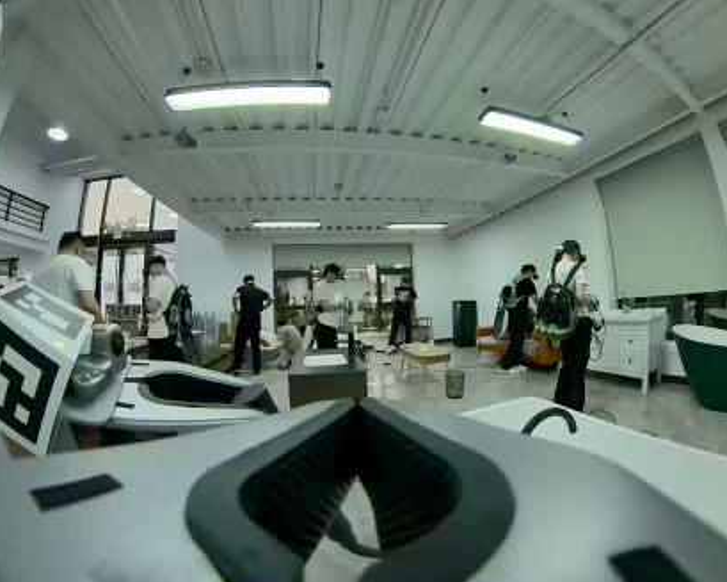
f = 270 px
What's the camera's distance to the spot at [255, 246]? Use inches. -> 207.9 in from the camera.
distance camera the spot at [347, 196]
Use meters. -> Looks like 4.094 m.
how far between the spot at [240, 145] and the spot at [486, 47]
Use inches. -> Looks like 87.5 in.
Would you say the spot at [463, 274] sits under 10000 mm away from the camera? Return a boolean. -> true
